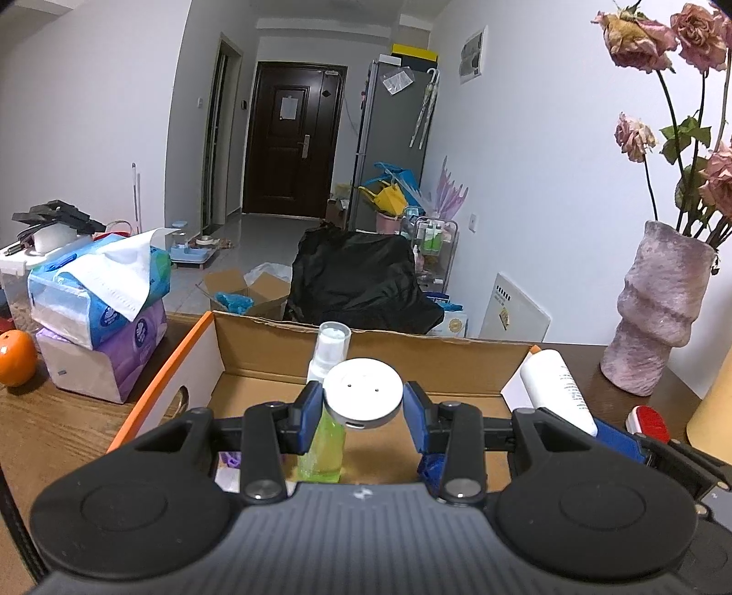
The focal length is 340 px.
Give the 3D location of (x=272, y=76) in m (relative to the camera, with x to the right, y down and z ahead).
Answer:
(-1.192, -2.953, 3.588)

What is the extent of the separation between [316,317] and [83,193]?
7.878ft

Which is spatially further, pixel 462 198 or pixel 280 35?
pixel 280 35

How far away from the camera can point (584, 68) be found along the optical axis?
754 millimetres

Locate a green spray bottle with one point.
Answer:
(325, 426)

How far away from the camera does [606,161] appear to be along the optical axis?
29.10 inches

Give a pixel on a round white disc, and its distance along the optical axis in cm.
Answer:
(364, 392), 14.4 cm

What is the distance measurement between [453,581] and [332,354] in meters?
0.150

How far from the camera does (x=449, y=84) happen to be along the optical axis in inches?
81.81

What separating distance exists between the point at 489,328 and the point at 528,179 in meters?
0.646

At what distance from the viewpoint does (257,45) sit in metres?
3.329

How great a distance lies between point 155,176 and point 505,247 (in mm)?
2356

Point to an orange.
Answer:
(16, 357)

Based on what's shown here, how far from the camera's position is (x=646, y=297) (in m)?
0.342

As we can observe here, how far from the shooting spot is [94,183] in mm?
1944

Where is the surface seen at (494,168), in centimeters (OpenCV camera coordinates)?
(62.2, -65.7, 146.4)

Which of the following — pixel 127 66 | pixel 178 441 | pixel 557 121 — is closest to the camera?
pixel 178 441

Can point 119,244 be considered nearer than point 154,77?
Yes

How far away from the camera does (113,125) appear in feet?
5.877

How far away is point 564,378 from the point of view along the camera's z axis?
0.542 feet

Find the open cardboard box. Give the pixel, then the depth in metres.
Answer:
[439,366], 0.337 metres
